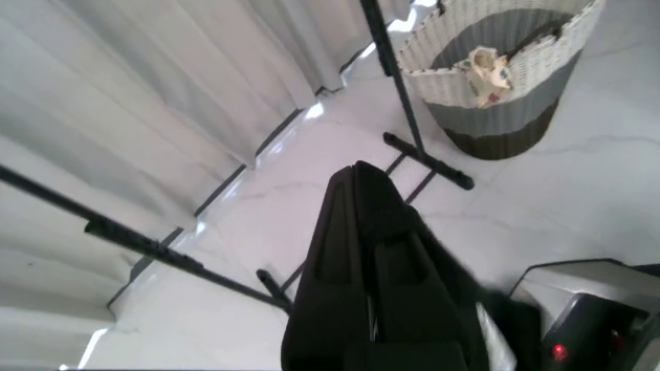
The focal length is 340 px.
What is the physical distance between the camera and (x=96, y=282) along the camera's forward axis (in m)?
1.428

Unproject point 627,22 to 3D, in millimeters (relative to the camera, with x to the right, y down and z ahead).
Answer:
(1081, -594, 1232)

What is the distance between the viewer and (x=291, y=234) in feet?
4.425

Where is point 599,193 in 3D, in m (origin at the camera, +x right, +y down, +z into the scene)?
(0.792, 0.023, 0.989)

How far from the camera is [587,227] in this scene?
958mm

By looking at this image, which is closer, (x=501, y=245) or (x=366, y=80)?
(x=501, y=245)

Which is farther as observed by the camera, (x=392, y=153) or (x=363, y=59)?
(x=363, y=59)

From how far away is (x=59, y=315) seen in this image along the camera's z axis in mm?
1285

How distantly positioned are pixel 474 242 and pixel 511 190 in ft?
0.710

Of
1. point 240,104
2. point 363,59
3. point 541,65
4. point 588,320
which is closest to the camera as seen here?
point 588,320

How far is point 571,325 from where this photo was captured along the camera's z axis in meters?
0.653

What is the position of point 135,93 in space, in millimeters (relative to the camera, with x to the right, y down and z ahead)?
(-694, -328, 1195)

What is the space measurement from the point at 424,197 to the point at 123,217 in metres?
1.190

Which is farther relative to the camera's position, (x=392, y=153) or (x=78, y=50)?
(x=392, y=153)

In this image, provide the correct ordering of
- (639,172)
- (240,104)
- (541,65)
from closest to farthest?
1. (541,65)
2. (639,172)
3. (240,104)

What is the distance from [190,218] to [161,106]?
0.519 metres

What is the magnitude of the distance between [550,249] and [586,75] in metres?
0.669

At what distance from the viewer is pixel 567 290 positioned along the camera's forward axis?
685 millimetres

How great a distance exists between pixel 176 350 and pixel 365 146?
1.096 m

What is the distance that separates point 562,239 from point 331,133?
37.55 inches

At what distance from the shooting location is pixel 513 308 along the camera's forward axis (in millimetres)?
714

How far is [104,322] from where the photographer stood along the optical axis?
142.5 cm

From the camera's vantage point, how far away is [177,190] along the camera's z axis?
58.54 inches
